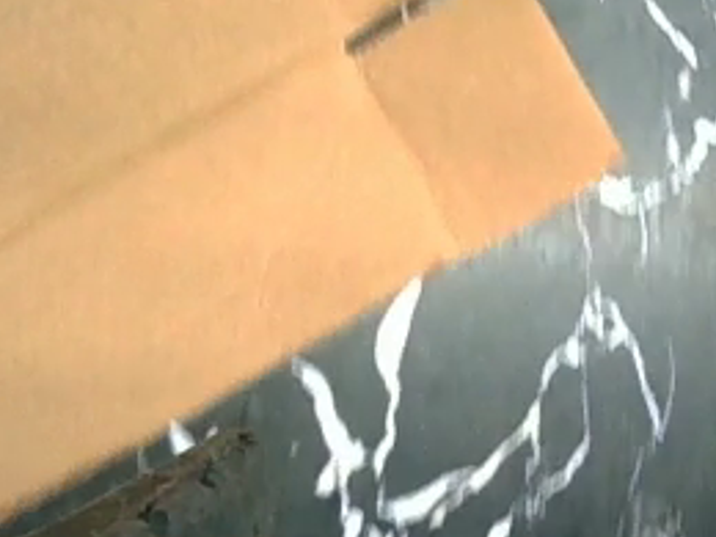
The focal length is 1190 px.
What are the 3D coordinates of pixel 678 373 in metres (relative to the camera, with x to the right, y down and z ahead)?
(0.076, 0.025, 0.275)

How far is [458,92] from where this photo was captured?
234 mm

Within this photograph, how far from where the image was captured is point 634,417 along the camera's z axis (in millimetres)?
277

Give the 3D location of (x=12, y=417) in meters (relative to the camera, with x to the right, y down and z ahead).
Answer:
(-0.065, 0.029, 0.247)

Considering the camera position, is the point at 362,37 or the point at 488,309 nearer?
the point at 362,37

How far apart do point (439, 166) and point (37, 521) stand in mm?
106

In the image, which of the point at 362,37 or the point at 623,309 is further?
the point at 623,309

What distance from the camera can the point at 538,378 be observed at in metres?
0.271

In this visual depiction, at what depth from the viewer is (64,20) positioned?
0.767ft

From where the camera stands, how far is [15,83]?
0.236 m

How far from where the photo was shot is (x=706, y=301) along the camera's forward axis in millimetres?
270

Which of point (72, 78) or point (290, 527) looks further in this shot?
point (290, 527)

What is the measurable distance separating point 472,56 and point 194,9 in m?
0.052

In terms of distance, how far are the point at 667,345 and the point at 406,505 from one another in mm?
71

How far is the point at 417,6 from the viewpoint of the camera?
0.236 metres

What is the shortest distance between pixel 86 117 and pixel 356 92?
0.165 ft

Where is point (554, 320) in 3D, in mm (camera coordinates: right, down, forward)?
(45, 12, 266)

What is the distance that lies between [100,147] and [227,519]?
12.2 centimetres

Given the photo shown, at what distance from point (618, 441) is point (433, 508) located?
4.6cm

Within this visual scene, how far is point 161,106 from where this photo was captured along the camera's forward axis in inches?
9.46

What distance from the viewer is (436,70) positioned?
0.235 metres
